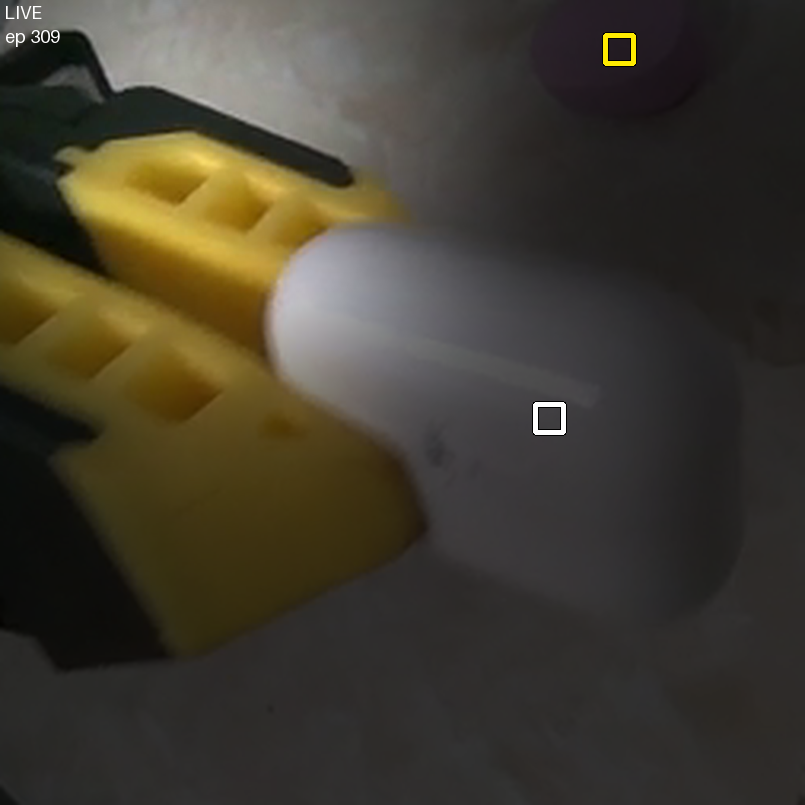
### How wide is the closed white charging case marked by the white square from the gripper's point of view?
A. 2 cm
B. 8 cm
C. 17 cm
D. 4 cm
D. 4 cm

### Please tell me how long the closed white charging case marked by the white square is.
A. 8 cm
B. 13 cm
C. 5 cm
C. 5 cm

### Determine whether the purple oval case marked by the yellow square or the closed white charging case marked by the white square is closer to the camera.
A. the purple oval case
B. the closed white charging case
B. the closed white charging case

